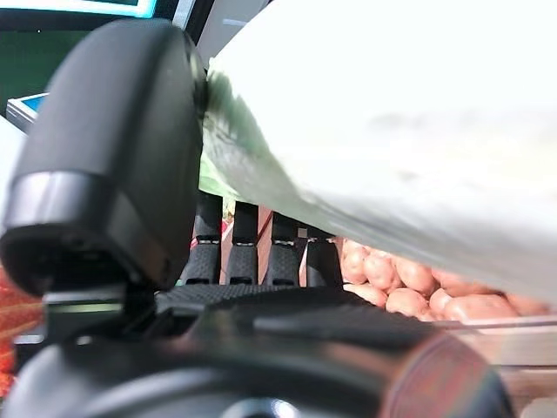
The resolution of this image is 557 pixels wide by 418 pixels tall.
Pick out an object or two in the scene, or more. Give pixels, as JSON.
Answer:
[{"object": "cabbage", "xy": [392, 131]}]

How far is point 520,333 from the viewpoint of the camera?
28.5cm
